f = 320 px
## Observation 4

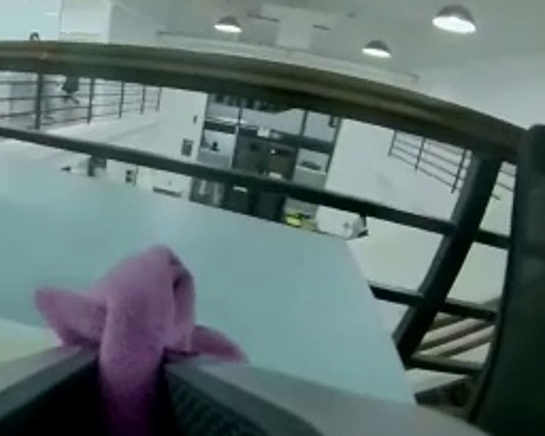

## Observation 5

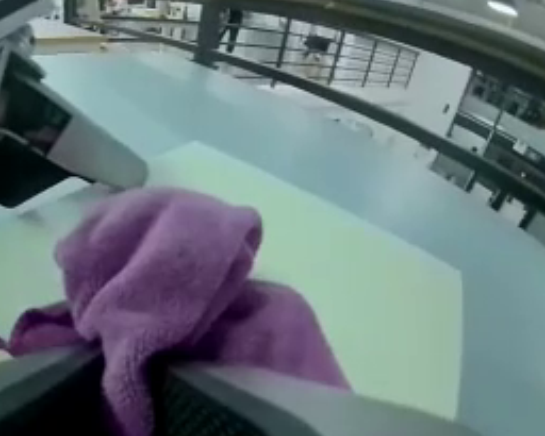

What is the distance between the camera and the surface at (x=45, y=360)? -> Approximately 7.3 cm.
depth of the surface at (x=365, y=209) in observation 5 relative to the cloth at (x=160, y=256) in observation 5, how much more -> Approximately 30.8 cm.
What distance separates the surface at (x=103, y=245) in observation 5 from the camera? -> Approximately 9.8 cm.
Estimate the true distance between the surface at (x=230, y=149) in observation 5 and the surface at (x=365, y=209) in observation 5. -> Approximately 18.4 cm.
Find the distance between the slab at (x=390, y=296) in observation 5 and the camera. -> Approximately 20.1 cm.
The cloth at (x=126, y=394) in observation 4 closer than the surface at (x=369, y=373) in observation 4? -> Yes.
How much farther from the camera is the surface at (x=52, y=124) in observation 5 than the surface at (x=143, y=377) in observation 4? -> 4.8 cm.
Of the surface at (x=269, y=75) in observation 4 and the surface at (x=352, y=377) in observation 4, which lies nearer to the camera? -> The surface at (x=352, y=377) in observation 4.
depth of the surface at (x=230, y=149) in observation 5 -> Approximately 43.4 cm.
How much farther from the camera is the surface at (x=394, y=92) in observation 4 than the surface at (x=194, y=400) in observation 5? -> 52.9 cm.
